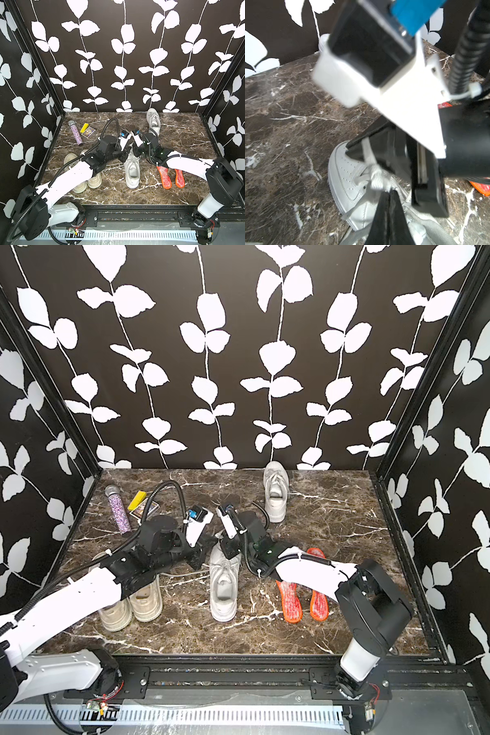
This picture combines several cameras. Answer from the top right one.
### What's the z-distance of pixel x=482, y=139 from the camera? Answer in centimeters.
Roughly 8.1 centimeters from the viewpoint.

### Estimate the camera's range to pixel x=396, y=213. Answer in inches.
Looks like 2.8 inches.

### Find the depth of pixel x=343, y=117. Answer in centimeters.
Close to 36.9 centimeters.

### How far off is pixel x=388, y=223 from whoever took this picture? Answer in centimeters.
Roughly 6.8 centimeters.

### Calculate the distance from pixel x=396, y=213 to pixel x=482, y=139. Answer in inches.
Close to 2.8 inches.

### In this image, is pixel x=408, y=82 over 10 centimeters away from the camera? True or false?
False

